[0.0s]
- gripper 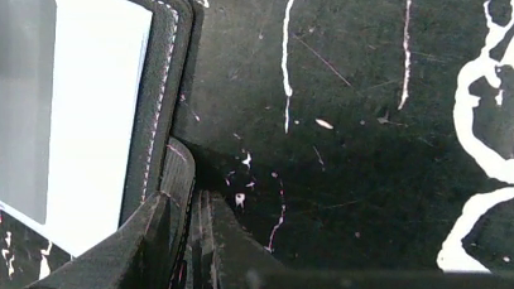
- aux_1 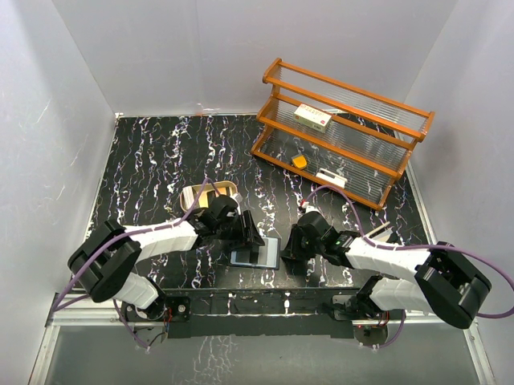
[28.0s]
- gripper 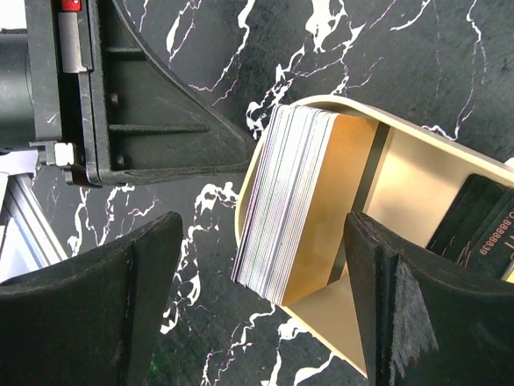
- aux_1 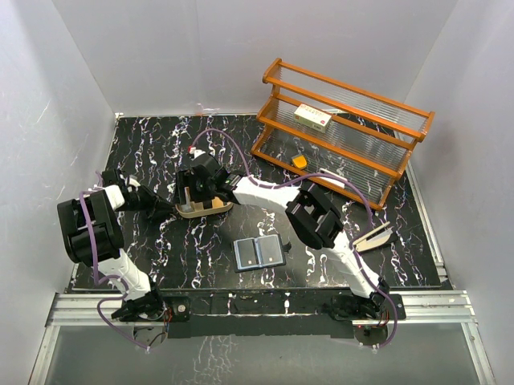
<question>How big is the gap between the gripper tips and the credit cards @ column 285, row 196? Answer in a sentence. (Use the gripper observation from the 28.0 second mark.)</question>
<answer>The credit cards @ column 285, row 196 sits 1.6cm from the gripper's fingertips.</answer>
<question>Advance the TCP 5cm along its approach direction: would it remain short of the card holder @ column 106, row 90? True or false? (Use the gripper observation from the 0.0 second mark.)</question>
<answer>false</answer>
